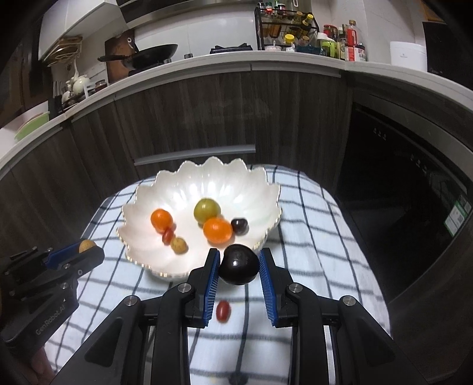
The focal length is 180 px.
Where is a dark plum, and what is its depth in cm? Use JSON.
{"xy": [239, 264], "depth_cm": 10.9}
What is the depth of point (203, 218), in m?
0.302
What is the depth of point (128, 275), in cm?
25.6
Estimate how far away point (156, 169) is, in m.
0.793
